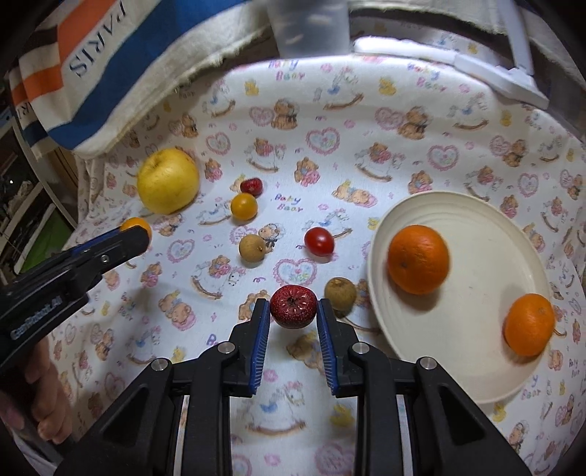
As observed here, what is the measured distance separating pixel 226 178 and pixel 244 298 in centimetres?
17.6

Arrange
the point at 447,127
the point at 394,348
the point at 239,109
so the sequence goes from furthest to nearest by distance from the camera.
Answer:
the point at 239,109
the point at 447,127
the point at 394,348

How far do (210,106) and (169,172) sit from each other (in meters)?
0.090

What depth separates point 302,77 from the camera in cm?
16.7

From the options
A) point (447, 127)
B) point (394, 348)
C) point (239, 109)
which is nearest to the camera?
point (394, 348)

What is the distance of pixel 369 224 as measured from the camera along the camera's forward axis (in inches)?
8.25

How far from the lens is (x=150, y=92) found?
16.6 centimetres

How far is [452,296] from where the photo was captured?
144 millimetres

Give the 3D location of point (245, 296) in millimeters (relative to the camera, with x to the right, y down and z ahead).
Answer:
(-40, 41, 181)

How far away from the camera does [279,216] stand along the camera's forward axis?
0.233 metres

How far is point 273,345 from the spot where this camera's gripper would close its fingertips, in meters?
0.045

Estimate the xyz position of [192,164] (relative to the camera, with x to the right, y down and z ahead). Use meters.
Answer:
(-0.128, -0.104, 0.250)

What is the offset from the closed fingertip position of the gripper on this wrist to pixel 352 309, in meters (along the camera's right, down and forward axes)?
(0.043, 0.010, 0.031)

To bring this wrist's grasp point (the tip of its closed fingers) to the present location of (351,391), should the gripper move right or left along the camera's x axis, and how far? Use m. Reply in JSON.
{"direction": "right", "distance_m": 0.019}

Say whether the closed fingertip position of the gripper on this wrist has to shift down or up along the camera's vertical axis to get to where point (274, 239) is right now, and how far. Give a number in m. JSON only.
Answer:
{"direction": "up", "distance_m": 0.044}

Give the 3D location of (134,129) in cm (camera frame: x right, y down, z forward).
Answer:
(-25.1, -18.7, 25.3)

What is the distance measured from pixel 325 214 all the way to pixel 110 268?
0.639 feet

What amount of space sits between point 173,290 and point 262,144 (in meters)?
0.187

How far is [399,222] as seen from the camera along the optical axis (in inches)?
7.29

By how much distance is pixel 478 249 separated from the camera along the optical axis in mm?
163

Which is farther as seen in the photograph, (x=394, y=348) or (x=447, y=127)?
(x=447, y=127)

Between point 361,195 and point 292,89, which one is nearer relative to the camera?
point 292,89

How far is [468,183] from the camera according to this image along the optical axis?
0.628ft

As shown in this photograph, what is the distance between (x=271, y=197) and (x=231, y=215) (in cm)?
5.1

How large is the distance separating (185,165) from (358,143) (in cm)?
20.0

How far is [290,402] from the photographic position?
0.124 m

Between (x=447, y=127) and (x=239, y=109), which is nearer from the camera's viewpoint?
(x=447, y=127)
